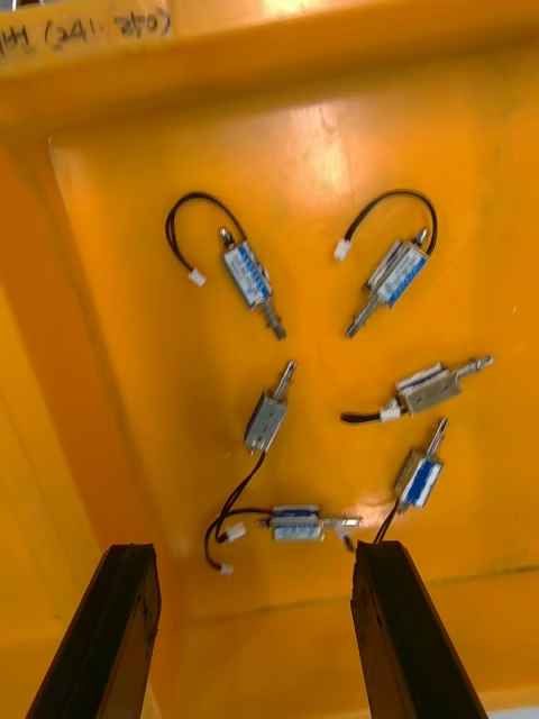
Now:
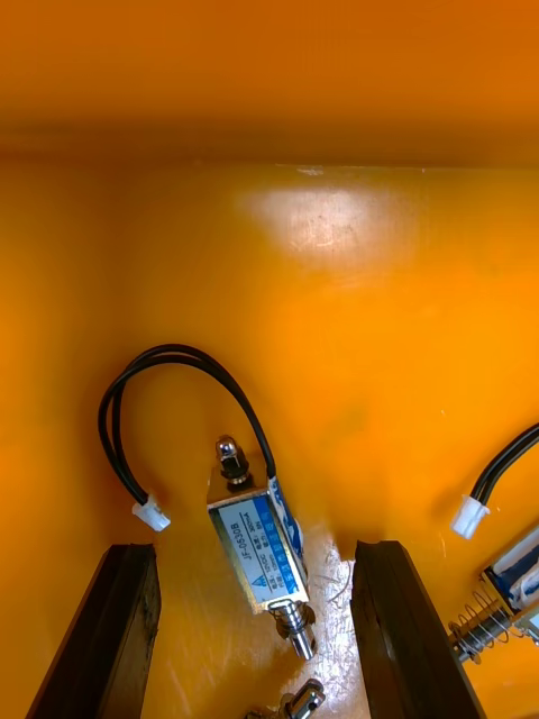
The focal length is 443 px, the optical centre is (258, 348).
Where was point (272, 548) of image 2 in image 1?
[251, 272]
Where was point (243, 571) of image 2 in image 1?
[240, 286]
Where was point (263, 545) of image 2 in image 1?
[246, 271]
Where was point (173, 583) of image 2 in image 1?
[214, 318]
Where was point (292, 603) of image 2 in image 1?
[266, 302]
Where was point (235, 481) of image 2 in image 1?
[229, 245]
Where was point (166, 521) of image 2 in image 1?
[204, 279]
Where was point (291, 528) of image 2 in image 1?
[259, 266]
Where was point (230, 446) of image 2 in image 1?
[227, 236]
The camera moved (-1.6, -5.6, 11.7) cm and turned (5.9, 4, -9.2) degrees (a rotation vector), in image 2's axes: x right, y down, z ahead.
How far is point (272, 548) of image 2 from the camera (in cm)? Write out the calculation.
In image 1: (251, 272)
Lens distortion: small
Corrected for the turn = (251, 272) rotated by (-5.9, -4, 9.2) degrees = (229, 315)
Parallax in y = 315 − 548 = -233 px
Pixels from centre = 315 − 348 = -33 px
Depth = (focal length × move down − pixels from centre × move ahead) / parallax = (443 × (-5.6) − (-33) × 11.7) / (-233) = (-2480.8 − (-386.1)) / (-233) = -2094.7 / (-233) = 9.0 cm
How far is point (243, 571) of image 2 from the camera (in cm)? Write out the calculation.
In image 1: (240, 286)
Lens distortion: small
Corrected for the turn = (240, 286) rotated by (-5.9, -4, 9.2) degrees = (216, 327)
Parallax in y = 327 − 571 = -244 px
Pixels from centre = 327 − 348 = -21 px
Depth = (focal length × move down − pixels from centre × move ahead) / parallax = (443 × (-5.6) − (-21) × 11.7) / (-244) = (-2480.8 − (-245.7)) / (-244) = -2235.1 / (-244) = 9.2 cm
